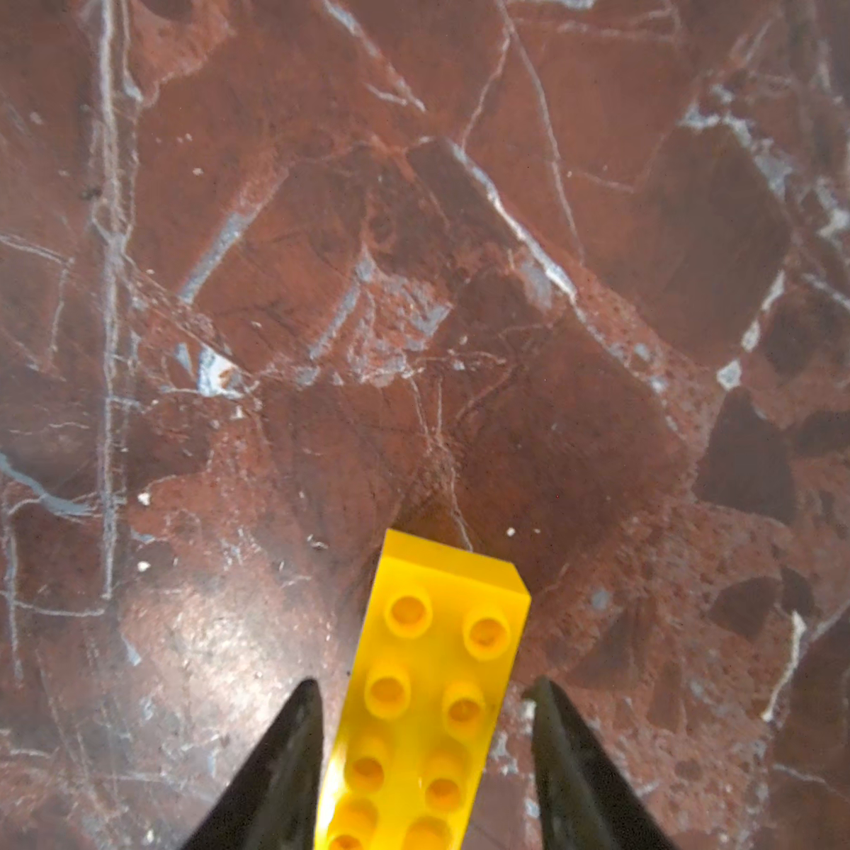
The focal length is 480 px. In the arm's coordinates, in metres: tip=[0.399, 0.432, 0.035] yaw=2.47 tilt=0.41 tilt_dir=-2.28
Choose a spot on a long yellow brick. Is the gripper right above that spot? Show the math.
Long yellow brick: at (437, 698)
Spot straight below the gripper: (427, 696)
Error right in the picture ≈ 0.002 m
Error up in the picture ≈ -0.001 m
Picture right, in the arm's axes = (cos(yaw), sin(yaw)) = (cos(2.47), sin(2.47)) = (-0.783, 0.622)
Picture up, in the arm's axes = (-sin(yaw), cos(yaw)) = (-0.622, -0.783)
Move = error right × picture right + error up × picture up = 0.002 × (-0.783, 0.622) + (-0.001) × (-0.622, -0.783) = (-0.001, 0.002) m
Target = tip + move = (0.399, 0.432) + (-0.001, 0.002) = (0.398, 0.434) m
Distance to move = √((-0.001)² + 0.002²) = 0.002 m
Lined up (within 0.02 m)? 0.002 < 0.02, so yes
